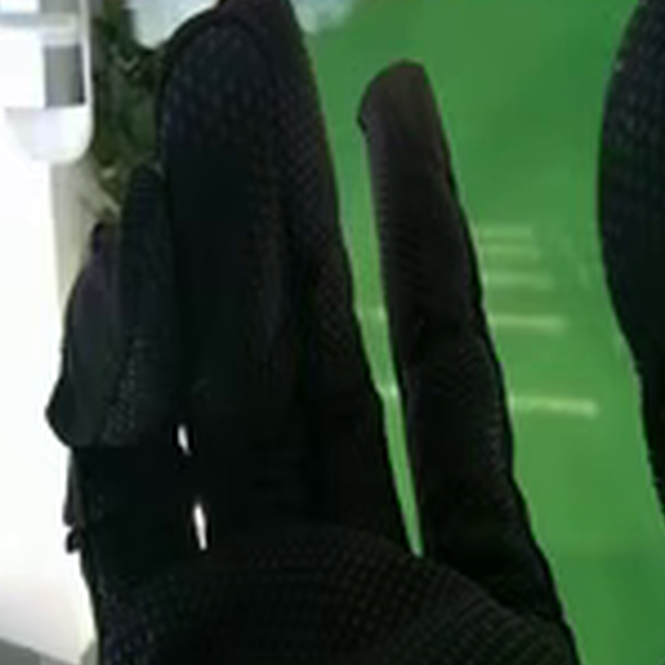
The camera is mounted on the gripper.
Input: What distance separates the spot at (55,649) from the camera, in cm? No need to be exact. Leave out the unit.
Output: 274
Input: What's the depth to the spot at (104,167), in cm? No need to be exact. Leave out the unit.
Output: 260
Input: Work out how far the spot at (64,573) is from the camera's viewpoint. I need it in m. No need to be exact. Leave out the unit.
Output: 2.67
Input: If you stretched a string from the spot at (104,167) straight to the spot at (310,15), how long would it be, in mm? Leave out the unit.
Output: 2668
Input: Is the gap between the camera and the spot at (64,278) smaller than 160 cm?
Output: No
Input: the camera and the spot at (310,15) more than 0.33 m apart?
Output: No
